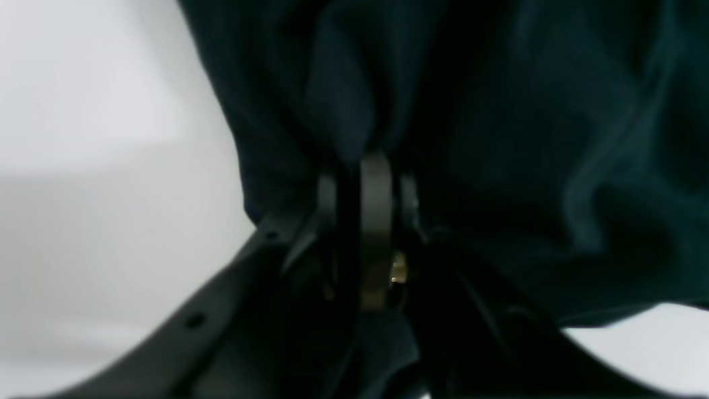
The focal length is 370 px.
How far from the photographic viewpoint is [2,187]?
0.529ft

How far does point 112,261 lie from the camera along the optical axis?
164 millimetres

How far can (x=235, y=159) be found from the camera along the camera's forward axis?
147 mm

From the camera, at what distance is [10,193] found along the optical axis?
0.16 metres

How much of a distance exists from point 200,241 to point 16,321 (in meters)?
0.11

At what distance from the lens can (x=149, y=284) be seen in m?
0.16

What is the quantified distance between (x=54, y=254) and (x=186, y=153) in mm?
82

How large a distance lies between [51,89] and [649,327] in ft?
0.90

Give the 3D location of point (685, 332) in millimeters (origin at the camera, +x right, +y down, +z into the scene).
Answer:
(148, 60, 159)

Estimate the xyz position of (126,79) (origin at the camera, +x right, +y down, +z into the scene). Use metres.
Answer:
(-0.089, -0.047, 0.143)

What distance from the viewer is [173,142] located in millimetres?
148

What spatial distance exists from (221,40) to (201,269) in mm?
94

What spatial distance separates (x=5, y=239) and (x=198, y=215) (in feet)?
0.31

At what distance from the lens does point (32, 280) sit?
0.561ft

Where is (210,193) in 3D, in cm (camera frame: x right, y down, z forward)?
(-5.9, -0.3, 15.2)

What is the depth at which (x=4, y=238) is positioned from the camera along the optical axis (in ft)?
0.55

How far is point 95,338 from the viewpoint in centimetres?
17.5
